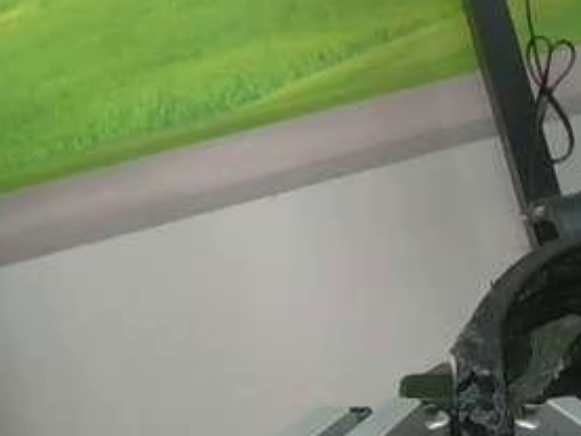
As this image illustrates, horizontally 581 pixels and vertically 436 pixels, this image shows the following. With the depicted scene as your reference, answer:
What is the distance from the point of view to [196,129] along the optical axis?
1046 millimetres

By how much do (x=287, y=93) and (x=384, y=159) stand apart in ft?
0.474

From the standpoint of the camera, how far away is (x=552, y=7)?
3.328 feet

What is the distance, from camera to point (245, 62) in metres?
1.047

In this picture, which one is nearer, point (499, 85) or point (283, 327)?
point (499, 85)

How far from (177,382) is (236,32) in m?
0.431

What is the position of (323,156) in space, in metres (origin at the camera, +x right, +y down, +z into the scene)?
(0.041, -0.074, 1.027)

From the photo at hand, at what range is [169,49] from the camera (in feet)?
3.473

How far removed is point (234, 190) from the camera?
1.034 metres

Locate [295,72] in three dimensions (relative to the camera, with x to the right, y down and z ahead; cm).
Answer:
(0.8, -18.0, 103.9)

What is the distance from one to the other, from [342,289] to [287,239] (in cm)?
9.0

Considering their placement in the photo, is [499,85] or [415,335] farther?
[415,335]

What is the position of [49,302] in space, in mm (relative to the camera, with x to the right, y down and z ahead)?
(-281, 100, 1044)

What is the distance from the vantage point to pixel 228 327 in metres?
1.020

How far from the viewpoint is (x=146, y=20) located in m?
1.065

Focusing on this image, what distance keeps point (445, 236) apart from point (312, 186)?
17.3 cm

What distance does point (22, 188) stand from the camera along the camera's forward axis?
41.76 inches

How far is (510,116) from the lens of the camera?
86.8 centimetres

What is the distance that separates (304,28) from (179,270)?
0.334m

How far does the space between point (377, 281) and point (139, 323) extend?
287 mm
